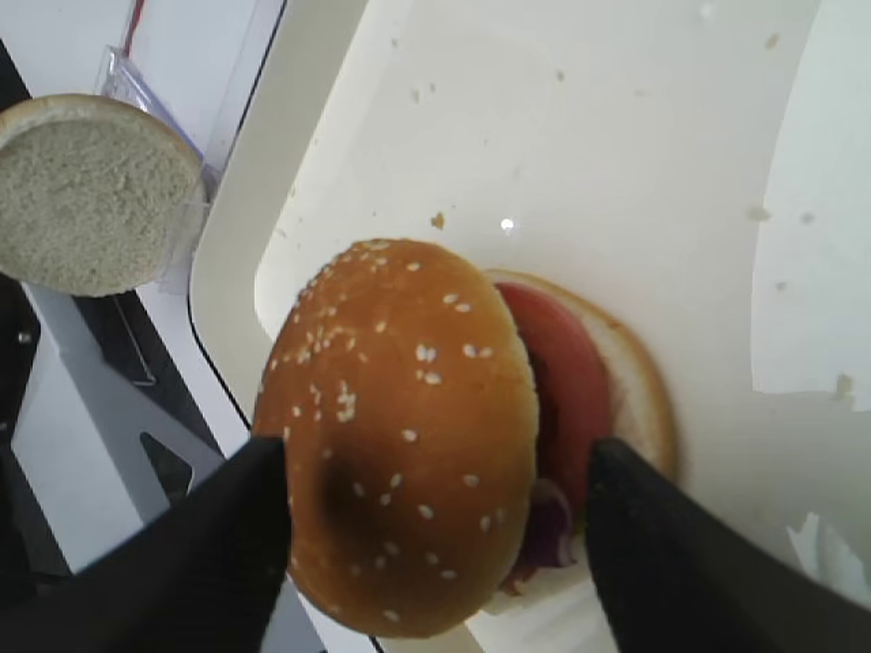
Question: Which side would I find the tomato slice at [558, 369] on relative to my fingers, left or right?
Answer: Right.

Question: Estimate the distance from the camera to the tomato slice at [558, 369]. Report lengths in mm.
Answer: Around 150 millimeters.

